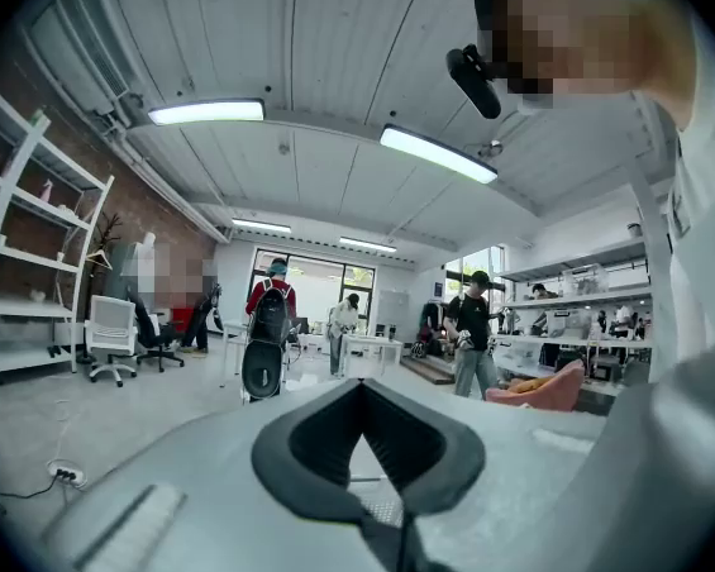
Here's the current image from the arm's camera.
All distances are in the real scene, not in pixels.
straight-line distance the point at x=292, y=372 to the point at x=381, y=287: 3.15 meters
3D dist the point at x=318, y=300 to the point at x=225, y=246: 2.93 meters
sensor-to-point at x=376, y=291 distance: 5.19 meters
measured depth of the point at x=318, y=300: 5.19 meters
the point at x=225, y=246 distance from viewpoint: 4.44 meters
the point at x=227, y=248 camera distance: 4.45 meters
the point at x=292, y=372 vs the point at x=381, y=287 nearer: the point at x=292, y=372
the point at x=229, y=230 distance to camera: 4.40 meters
